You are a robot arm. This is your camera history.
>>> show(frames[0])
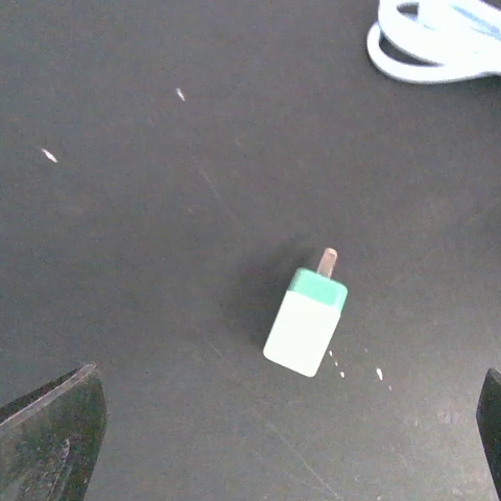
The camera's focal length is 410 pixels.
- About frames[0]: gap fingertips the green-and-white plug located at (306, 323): 9 centimetres
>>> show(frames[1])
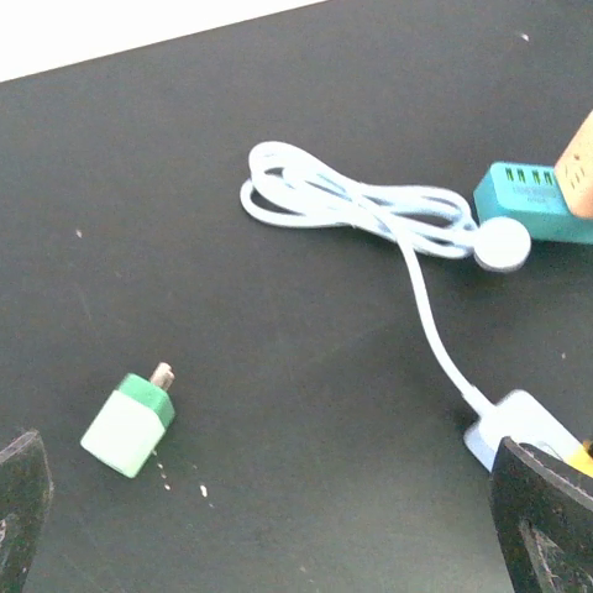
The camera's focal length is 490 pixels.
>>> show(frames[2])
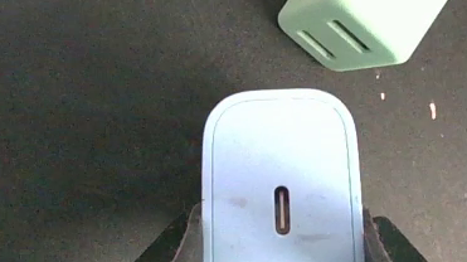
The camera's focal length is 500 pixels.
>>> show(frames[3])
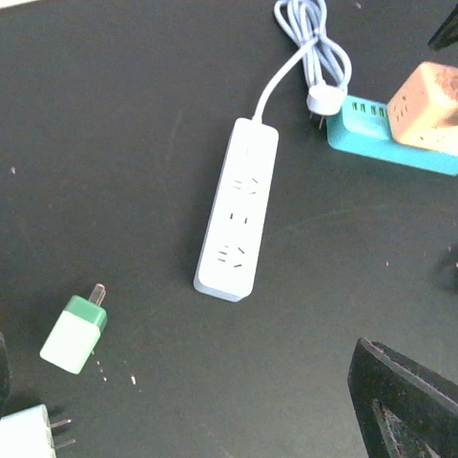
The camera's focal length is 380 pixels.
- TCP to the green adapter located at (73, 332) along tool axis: 12 centimetres
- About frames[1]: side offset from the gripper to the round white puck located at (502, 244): right by 16 centimetres
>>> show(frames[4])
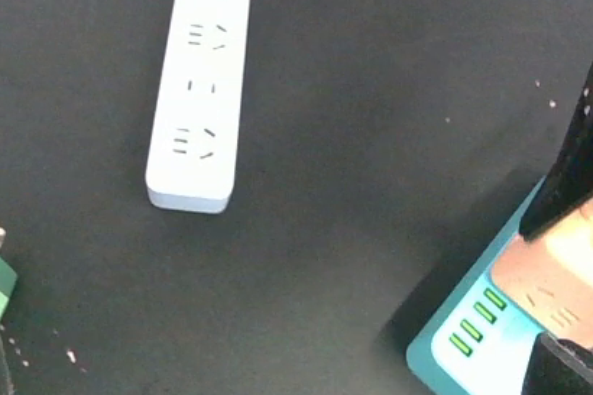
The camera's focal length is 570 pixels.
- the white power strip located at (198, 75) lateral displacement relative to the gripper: left by 4 centimetres
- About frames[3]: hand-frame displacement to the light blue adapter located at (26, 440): left by 9 centimetres, down by 14 centimetres and forward by 8 centimetres
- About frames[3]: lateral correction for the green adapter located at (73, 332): left by 7 centimetres
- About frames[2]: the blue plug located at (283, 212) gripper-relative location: left by 0 centimetres, up by 1 centimetre and back by 0 centimetres
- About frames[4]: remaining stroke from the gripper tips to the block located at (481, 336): 14 centimetres
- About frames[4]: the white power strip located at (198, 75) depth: 31 centimetres
